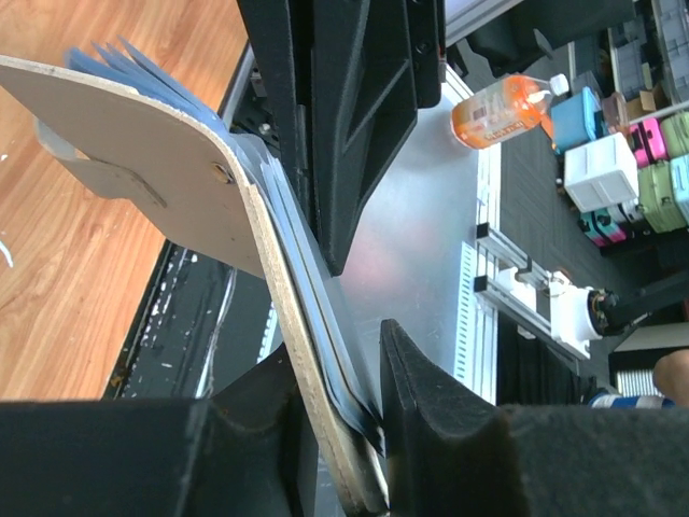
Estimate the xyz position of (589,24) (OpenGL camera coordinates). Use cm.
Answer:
(118.7, 113.4, -220.7)

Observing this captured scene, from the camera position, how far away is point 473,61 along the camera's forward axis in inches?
107.51

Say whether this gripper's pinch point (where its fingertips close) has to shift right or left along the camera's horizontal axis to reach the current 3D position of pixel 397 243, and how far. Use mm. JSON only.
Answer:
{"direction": "right", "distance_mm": 76}

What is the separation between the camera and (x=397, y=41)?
0.157 meters

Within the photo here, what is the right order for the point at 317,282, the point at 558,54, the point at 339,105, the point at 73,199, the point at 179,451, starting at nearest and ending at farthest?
the point at 179,451
the point at 317,282
the point at 339,105
the point at 73,199
the point at 558,54

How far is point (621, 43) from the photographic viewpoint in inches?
172.86

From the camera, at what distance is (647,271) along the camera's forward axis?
15.310 ft

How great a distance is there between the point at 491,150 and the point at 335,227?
3.069 feet

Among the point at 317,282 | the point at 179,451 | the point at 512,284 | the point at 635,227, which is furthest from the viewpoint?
the point at 635,227

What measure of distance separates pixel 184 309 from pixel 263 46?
0.349 metres

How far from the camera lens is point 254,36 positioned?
13.5 centimetres

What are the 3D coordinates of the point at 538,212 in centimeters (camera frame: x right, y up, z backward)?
(142.8, 33.5, -336.9)

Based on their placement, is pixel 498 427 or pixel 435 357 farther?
pixel 435 357

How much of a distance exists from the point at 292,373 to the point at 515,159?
3480mm

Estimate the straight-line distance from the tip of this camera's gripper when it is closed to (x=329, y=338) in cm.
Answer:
5.1

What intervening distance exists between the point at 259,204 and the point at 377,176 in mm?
74

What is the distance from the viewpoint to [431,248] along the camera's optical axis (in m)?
0.750

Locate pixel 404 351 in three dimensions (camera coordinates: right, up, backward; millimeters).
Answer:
(14, -21, -106)

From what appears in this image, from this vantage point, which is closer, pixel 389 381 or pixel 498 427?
pixel 498 427

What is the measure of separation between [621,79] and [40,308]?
201.91 inches

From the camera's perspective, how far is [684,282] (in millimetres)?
834

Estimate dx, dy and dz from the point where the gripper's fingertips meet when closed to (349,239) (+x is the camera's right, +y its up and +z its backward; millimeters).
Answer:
(-2, 26, -1)

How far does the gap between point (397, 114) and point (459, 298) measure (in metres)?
0.633

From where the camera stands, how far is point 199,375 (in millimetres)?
435

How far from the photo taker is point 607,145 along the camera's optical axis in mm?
3639

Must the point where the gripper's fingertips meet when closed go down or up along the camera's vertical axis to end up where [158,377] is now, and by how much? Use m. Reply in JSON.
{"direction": "down", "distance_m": 0.084}

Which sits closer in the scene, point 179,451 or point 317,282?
point 179,451
